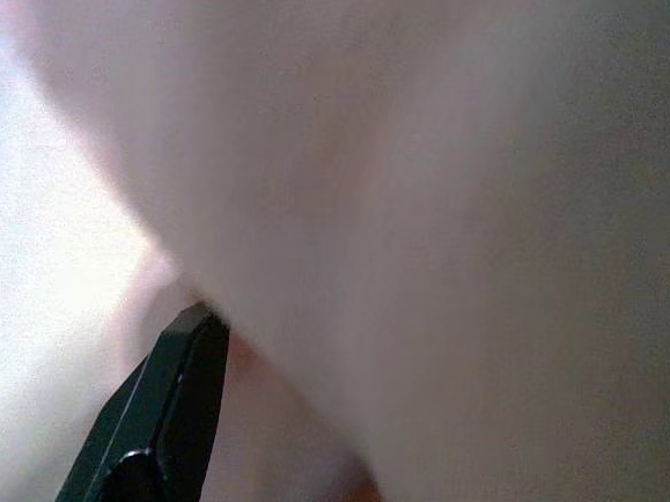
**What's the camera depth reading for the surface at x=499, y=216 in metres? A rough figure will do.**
Approximately 0.06 m

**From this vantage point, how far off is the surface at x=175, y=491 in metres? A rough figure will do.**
Approximately 0.07 m

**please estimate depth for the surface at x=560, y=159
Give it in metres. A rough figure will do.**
Approximately 0.06 m

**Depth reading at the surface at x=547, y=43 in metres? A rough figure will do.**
Approximately 0.06 m

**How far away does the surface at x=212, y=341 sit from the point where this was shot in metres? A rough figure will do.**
Approximately 0.08 m

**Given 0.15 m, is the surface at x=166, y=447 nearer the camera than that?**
Yes

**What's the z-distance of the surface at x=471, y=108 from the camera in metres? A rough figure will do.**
Approximately 0.06 m

